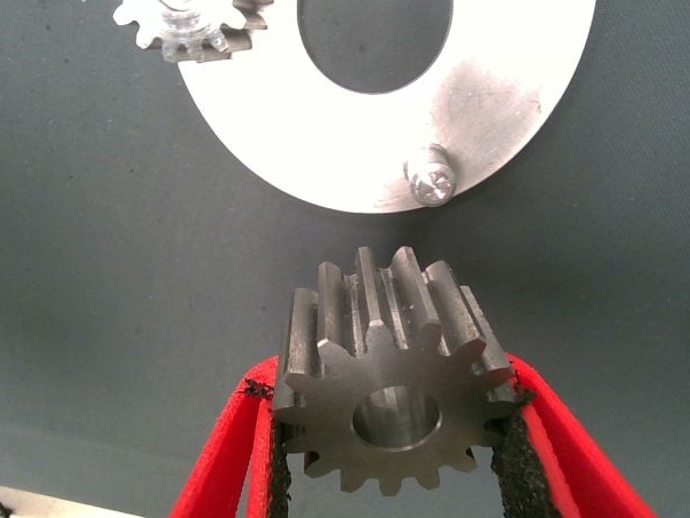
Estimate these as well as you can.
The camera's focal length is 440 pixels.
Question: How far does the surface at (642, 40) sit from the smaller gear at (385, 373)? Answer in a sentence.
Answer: The real-world distance between the smaller gear at (385, 373) and the surface at (642, 40) is approximately 0.149 meters.

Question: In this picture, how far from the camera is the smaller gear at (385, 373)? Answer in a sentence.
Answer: From the viewpoint of this photo, the smaller gear at (385, 373) is 0.071 meters away.

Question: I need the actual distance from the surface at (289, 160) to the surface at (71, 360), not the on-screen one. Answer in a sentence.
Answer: The straight-line distance between the surface at (289, 160) and the surface at (71, 360) is 0.159 meters.

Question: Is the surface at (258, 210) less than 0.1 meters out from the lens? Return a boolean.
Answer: false

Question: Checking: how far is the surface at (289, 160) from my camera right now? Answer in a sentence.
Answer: The z-distance from the camera to the surface at (289, 160) is 0.161 meters.

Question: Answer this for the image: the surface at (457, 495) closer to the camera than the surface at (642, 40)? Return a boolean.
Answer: false

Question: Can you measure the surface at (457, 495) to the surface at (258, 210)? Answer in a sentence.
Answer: The actual distance between the surface at (457, 495) and the surface at (258, 210) is close to 0.195 meters.

